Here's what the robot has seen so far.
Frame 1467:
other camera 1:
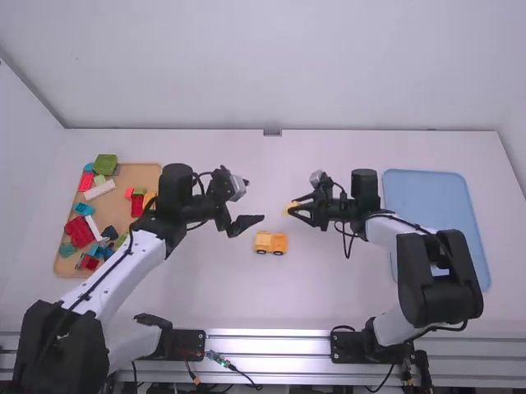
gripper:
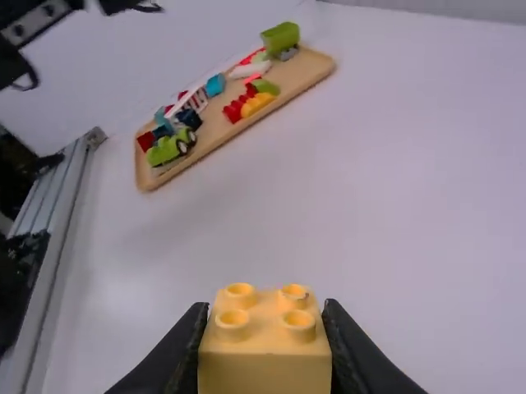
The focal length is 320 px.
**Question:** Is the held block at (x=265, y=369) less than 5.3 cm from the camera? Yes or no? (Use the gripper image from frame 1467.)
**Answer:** no

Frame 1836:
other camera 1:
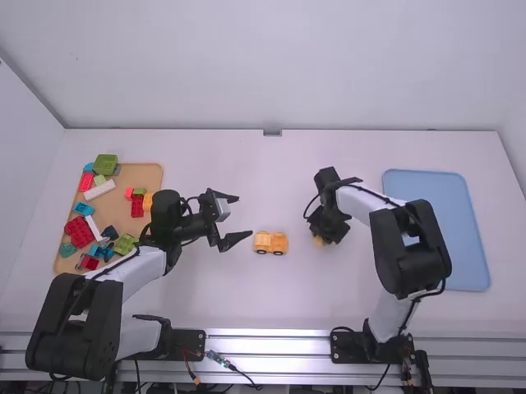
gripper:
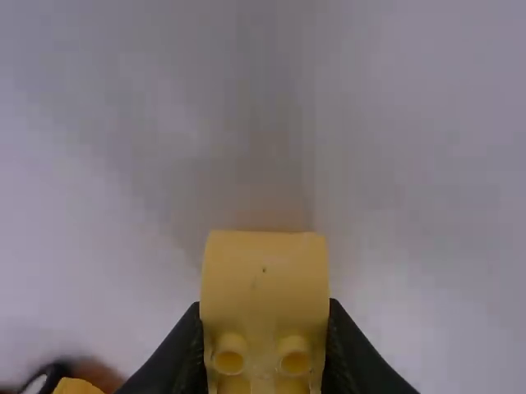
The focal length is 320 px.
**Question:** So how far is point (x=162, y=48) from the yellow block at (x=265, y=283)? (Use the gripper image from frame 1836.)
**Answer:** It's about 6.1 cm.

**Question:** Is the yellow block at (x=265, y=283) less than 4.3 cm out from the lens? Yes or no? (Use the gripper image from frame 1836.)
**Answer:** no

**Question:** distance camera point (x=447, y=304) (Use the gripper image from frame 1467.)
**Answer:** 21.2 cm from the camera.

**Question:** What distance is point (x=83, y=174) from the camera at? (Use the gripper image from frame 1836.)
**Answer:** 9.2 cm.

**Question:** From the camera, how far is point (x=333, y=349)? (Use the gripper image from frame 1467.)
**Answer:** About 7.5 cm.

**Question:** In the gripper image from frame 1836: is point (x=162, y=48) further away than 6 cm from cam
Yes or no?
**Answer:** yes

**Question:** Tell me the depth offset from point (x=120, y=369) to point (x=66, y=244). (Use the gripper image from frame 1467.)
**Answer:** by 19.9 cm

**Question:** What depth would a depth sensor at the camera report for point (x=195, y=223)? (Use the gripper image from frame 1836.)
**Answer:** Its depth is about 9.9 cm.

